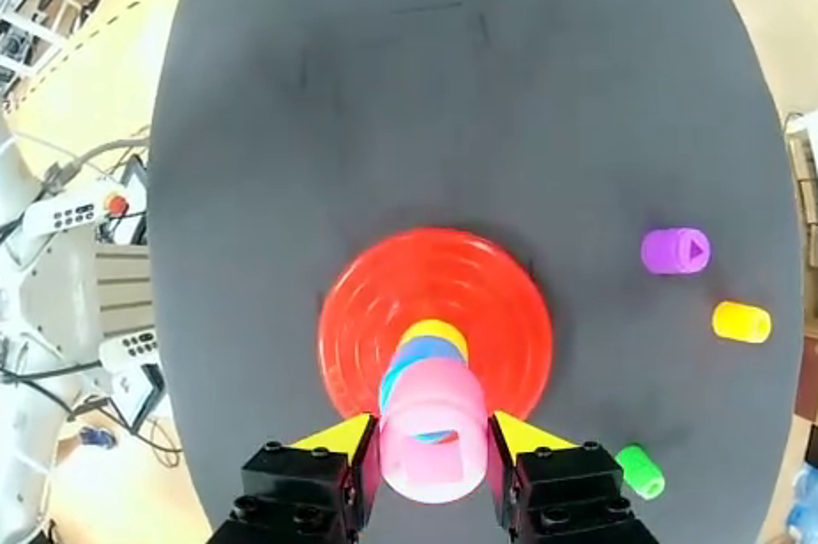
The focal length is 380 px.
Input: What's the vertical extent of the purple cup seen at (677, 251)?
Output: Roughly 4.7 centimetres.
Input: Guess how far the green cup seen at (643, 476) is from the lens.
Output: Roughly 23.6 centimetres.
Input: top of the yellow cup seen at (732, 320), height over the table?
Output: Roughly 4.7 centimetres.
